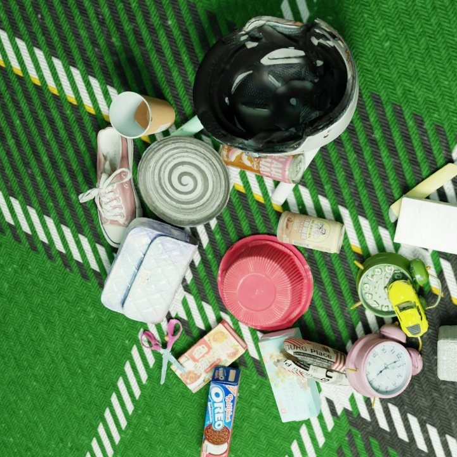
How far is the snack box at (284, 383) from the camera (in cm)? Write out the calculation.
Edge pixels: (276, 331), (304, 420)
Physical size across the view ≈ 18.0 cm
Size in pixels = sqrt((304 - 276)^2 + (420 - 331)^2) = 93 px
Focal length ≈ 580 px
Distance from the camera = focal length * physical size / size in pixels = 580 * 18.0 / 93 = 112.3 cm
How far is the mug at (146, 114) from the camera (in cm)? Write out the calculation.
Edge pixels: (108, 114), (175, 114)
Physical size across the view ≈ 12.0 cm
Size in pixels = 175 - 108 = 67 px
Distance from the camera = focal length * physical size / size in pixels = 580 * 12.0 / 67 = 103.9 cm
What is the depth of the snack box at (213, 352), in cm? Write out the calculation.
Edge pixels: (182, 381), (237, 333)
Physical size across the view ≈ 14.7 cm
Size in pixels = sqrt((237 - 182)^2 + (381 - 333)^2) = 73 px
Distance from the camera = focal length * physical size / size in pixels = 580 * 14.7 / 73 = 116.8 cm
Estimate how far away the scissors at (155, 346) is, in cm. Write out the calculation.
Edge pixels: (144, 329), (163, 383)
Physical size across the view ≈ 11.6 cm
Size in pixels = sqrt((163 - 144)^2 + (383 - 329)^2) = 57 px
Distance from the camera = focal length * physical size / size in pixels = 580 * 11.6 / 57 = 118.0 cm
